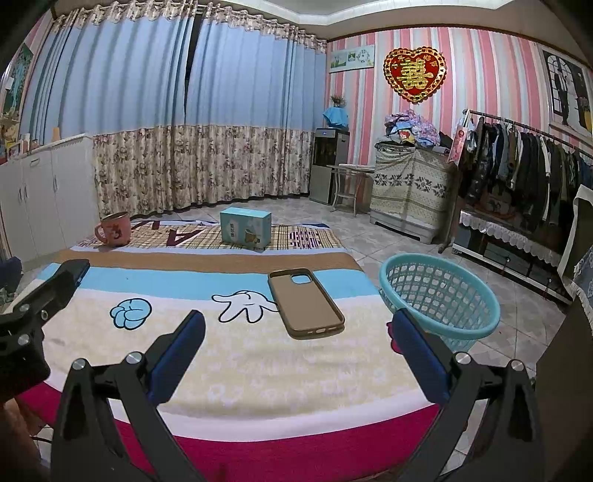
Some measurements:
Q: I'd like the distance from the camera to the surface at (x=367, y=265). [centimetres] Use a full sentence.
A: In camera coordinates, the surface at (x=367, y=265) has a depth of 148.1 centimetres.
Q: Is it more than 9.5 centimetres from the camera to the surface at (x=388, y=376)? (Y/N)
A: Y.
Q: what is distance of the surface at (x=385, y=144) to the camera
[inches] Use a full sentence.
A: Measured from the camera, the surface at (x=385, y=144) is 79.1 inches away.
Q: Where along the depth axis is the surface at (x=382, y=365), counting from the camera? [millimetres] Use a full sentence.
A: From the lens, the surface at (x=382, y=365) is about 216 millimetres away.
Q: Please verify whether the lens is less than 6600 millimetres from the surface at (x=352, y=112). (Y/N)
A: Y.
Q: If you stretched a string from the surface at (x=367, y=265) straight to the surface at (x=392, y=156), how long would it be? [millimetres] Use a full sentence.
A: The vector from the surface at (x=367, y=265) to the surface at (x=392, y=156) has a length of 1203 millimetres.
